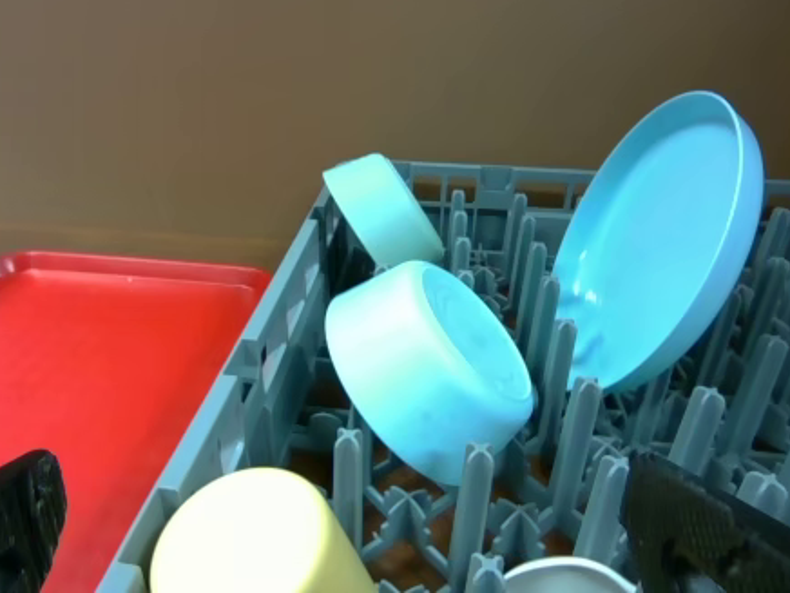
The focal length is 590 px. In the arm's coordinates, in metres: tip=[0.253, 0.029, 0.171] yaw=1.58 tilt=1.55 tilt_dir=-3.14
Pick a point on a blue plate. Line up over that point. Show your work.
Blue plate: pixel (662, 231)
Where the gripper would land: below the image
Error right in the image ~ 0.194 m
Error up in the image ~ 0.262 m
Image right, in the arm's axes = (cos(yaw), sin(yaw)) = (cos(1.58), sin(1.58)) = (-0.009, 1.000)
Image up, in the arm's axes = (-sin(yaw), cos(yaw)) = (-1.000, -0.009)
Move = error right * image right + error up * image up = 0.194 * (-0.009, 1.000) + 0.262 * (-1.000, -0.009) = (-0.264, 0.192) m
Target = tip + move = (0.253, 0.029) + (-0.264, 0.192) = (-0.011, 0.221) m
Length of the move = sqrt((-0.264)**2 + 0.192**2) = 0.326 m
Already lined up (within 0.02 m)? 0.326 >= 0.02, so no
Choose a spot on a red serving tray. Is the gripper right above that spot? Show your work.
Red serving tray: pixel (57, 354)
Where the gripper would land: below the image
Error right in the image ~ -0.217 m
Error up in the image ~ 0.301 m
Image right, in the arm's axes = (cos(yaw), sin(yaw)) = (cos(1.58), sin(1.58)) = (-0.009, 1.000)
Image up, in the arm's axes = (-sin(yaw), cos(yaw)) = (-1.000, -0.009)
Move = error right * image right + error up * image up = -0.217 * (-0.009, 1.000) + 0.301 * (-1.000, -0.009) = (-0.299, -0.220) m
Target = tip + move = (0.253, 0.029) + (-0.299, -0.220) = (-0.046, -0.191) m
Length of the move = sqrt((-0.299)**2 + (-0.220)**2) = 0.371 m
Lined up (within 0.02 m)? 0.371 >= 0.02, so no
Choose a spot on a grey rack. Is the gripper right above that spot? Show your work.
Grey rack: pixel (787, 410)
Where the gripper would land: below the image
Error right in the image ~ 0.278 m
Error up in the image ~ 0.219 m
Image right, in the arm's axes = (cos(yaw), sin(yaw)) = (cos(1.58), sin(1.58)) = (-0.009, 1.000)
Image up, in the arm's axes = (-sin(yaw), cos(yaw)) = (-1.000, -0.009)
Move = error right * image right + error up * image up = 0.278 * (-0.009, 1.000) + 0.219 * (-1.000, -0.009) = (-0.222, 0.276) m
Target = tip + move = (0.253, 0.029) + (-0.222, 0.276) = (0.031, 0.305) m
Length of the move = sqrt((-0.222)**2 + 0.276**2) = 0.354 m
Lined up (within 0.02 m)? 0.354 >= 0.02, so no
